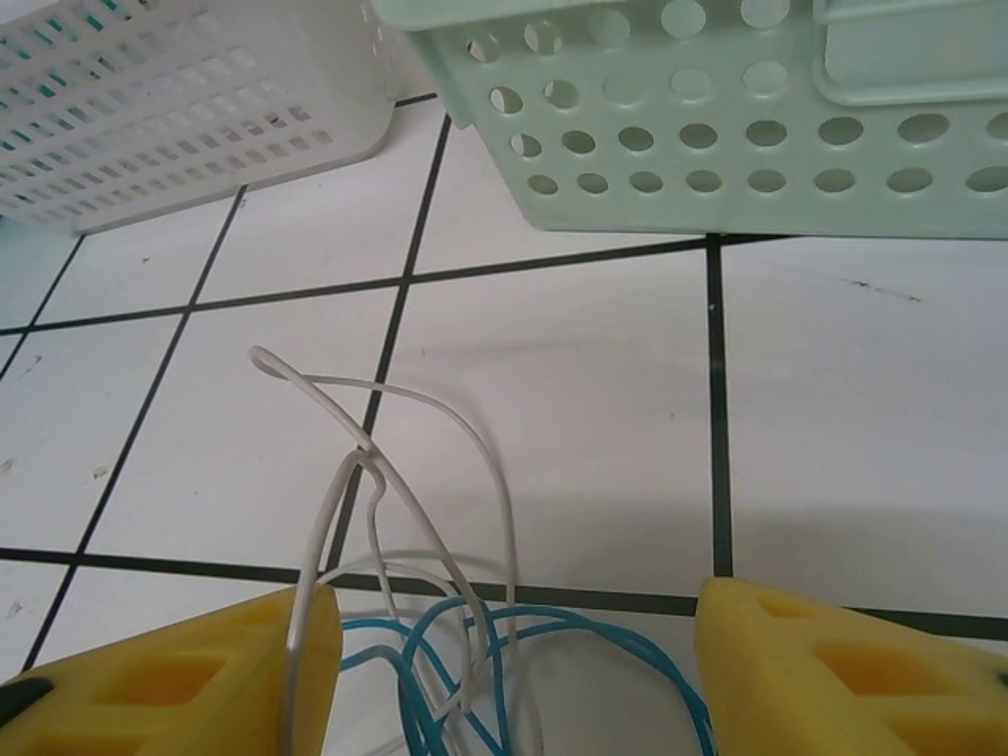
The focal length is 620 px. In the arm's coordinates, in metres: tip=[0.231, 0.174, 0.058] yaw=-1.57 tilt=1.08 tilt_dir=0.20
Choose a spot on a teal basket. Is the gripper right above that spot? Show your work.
Teal basket: pixel (775, 117)
Spot straight below the gripper: (599, 665)
Offset right in the picture ~ 0.059 m
Offset up in the picture ~ 0.097 m
Picture right, in the arm's axes = (cos(yaw), sin(yaw)) = (cos(-1.57), sin(-1.57)) = (0.001, -1.000)
Picture up, in the arm's axes = (-sin(yaw), cos(yaw)) = (1.000, 0.001)
Move = offset right * picture right + offset up * picture up = 0.059 * (0.001, -1.000) + 0.097 * (1.000, 0.001) = (0.097, -0.059) m
Goal = tip + move = (0.231, 0.174) + (0.097, -0.059) = (0.328, 0.115) m
Length of the move = sqrt(0.097**2 + (-0.059)**2) = 0.114 m
Lined up (within 0.02 m)? 0.114 >= 0.02, so no
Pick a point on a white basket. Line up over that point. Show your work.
White basket: pixel (145, 106)
Spot straight below the gripper: (599, 665)
Offset right in the picture ~ -0.129 m
Offset up in the picture ~ 0.178 m
Picture right, in the arm's axes = (cos(yaw), sin(yaw)) = (cos(-1.57), sin(-1.57)) = (0.001, -1.000)
Picture up, in the arm's axes = (-sin(yaw), cos(yaw)) = (1.000, 0.001)
Move = offset right * picture right + offset up * picture up = -0.129 * (0.001, -1.000) + 0.178 * (1.000, 0.001) = (0.178, 0.129) m
Goal = tip + move = (0.231, 0.174) + (0.178, 0.129) = (0.409, 0.303) m
Length of the move = sqrt(0.178**2 + 0.129**2) = 0.220 m
Lined up already (within 0.02 m)? 0.220 >= 0.02, so no
